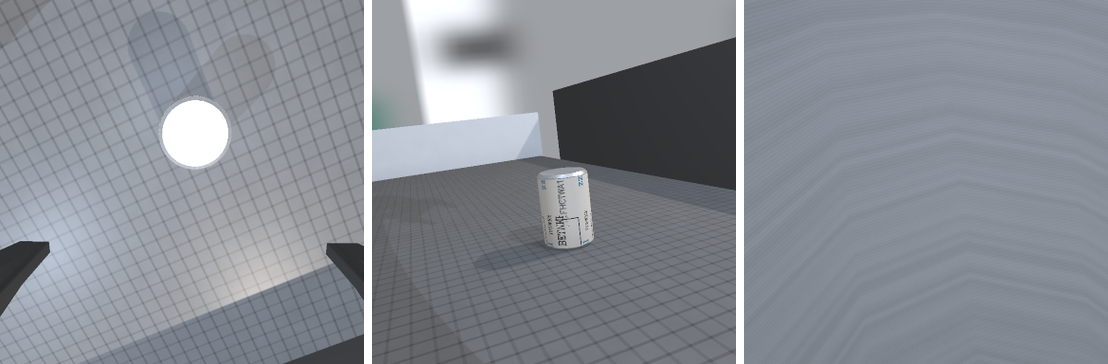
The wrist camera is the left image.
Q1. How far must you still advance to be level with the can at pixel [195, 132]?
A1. 25 centimeters in the pointing direction.

